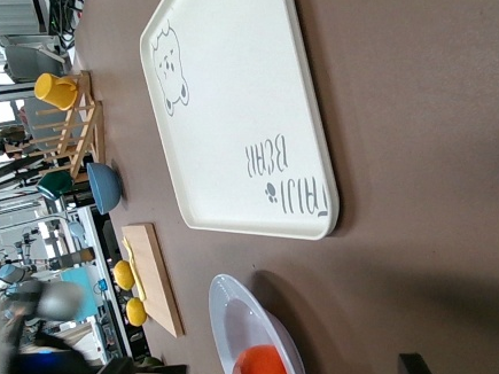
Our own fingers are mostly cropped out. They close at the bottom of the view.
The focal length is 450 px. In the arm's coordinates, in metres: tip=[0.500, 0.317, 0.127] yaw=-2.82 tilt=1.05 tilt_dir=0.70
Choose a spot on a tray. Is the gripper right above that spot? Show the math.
Tray: pixel (224, 60)
Spot straight below the gripper: (487, 257)
Gap right in the picture ≈ -0.294 m
Gap up in the picture ≈ 0.063 m
Picture right, in the arm's axes = (cos(yaw), sin(yaw)) = (cos(-2.82), sin(-2.82)) = (-0.949, -0.316)
Picture up, in the arm's axes = (-sin(yaw), cos(yaw)) = (0.316, -0.949)
Move = gap right * picture right + gap up * picture up = -0.294 * (-0.949, -0.316) + 0.063 * (0.316, -0.949) = (0.299, 0.033) m
Goal = tip + move = (0.500, 0.317) + (0.299, 0.033) = (0.799, 0.350) m
Length of the move = sqrt(0.299^2 + 0.033^2) = 0.301 m
Lined up (within 0.02 m)? 0.301 >= 0.02, so no
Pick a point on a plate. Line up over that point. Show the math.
Plate: pixel (242, 324)
Spot straight below the gripper: (487, 257)
Gap right in the picture ≈ -0.274 m
Gap up in the picture ≈ -0.235 m
Picture right, in the arm's axes = (cos(yaw), sin(yaw)) = (cos(-2.82), sin(-2.82)) = (-0.949, -0.316)
Picture up, in the arm's axes = (-sin(yaw), cos(yaw)) = (0.316, -0.949)
Move = gap right * picture right + gap up * picture up = -0.274 * (-0.949, -0.316) + (-0.235) * (0.316, -0.949) = (0.186, 0.310) m
Goal = tip + move = (0.500, 0.317) + (0.186, 0.310) = (0.686, 0.627) m
Length of the move = sqrt(0.186^2 + 0.310^2) = 0.362 m
Lined up before moving (within 0.02 m)? 0.362 >= 0.02, so no
